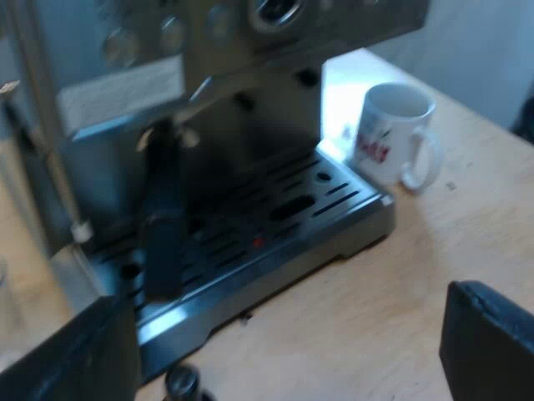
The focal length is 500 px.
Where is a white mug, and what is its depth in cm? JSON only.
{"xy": [386, 129], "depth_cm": 56.6}
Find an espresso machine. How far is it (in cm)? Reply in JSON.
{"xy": [173, 184], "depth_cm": 30.3}
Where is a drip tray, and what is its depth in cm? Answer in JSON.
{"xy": [301, 213], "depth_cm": 49.4}
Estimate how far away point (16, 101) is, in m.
0.301
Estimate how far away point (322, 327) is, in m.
0.468
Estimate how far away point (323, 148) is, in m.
0.577
